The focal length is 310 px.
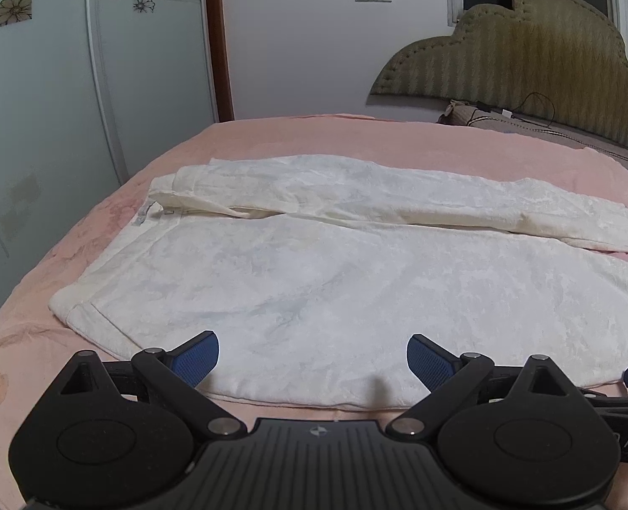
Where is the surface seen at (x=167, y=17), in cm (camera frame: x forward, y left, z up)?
(91.4, 61.2, 98.8)

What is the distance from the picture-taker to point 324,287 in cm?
24.6

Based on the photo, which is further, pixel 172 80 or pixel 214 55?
pixel 214 55

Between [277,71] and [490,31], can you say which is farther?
[277,71]

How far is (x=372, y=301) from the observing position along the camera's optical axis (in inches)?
9.22

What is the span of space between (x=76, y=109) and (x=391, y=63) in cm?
130.3

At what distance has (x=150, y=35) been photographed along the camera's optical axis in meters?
0.846

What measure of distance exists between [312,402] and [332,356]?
0.036 meters

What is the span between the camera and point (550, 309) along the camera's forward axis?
0.696 feet

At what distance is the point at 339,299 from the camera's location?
0.237m

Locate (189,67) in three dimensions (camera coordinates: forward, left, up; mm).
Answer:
(1165, 573, 858)

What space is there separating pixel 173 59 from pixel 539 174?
4.407ft

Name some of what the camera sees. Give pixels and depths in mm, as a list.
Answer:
- white textured pants (342, 274): 259 mm

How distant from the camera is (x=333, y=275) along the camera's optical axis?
10.18 inches

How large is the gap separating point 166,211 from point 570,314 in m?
0.451

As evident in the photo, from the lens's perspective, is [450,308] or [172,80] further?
[172,80]

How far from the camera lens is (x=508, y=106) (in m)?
1.203

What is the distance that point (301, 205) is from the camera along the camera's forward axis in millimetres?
343
